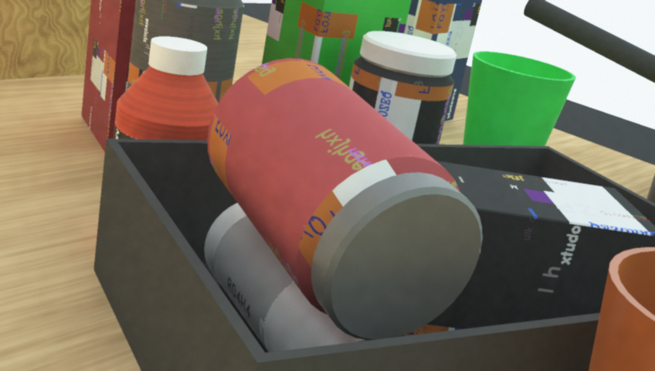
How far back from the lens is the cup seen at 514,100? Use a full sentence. The cup seen at 514,100 has a depth from the camera of 676 millimetres.
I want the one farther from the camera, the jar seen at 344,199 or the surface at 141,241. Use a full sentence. Between the jar seen at 344,199 and the surface at 141,241, the object deeper in the scene is the surface at 141,241.
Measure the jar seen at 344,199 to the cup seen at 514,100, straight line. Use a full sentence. The vector from the jar seen at 344,199 to the cup seen at 514,100 has a length of 408 millimetres.
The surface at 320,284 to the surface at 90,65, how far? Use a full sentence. From the surface at 320,284 to the surface at 90,65 it is 404 millimetres.
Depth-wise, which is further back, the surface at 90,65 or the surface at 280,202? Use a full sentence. Of the surface at 90,65 and the surface at 280,202, the one with the larger depth is the surface at 90,65.
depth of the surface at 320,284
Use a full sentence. The surface at 320,284 lies at roughly 303 millimetres from the camera.
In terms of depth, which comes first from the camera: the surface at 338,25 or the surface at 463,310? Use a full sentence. In the depth comparison of the surface at 338,25 and the surface at 463,310, the closer one is the surface at 463,310.
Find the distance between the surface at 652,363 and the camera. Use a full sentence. The distance between the lens and the surface at 652,363 is 257 millimetres.
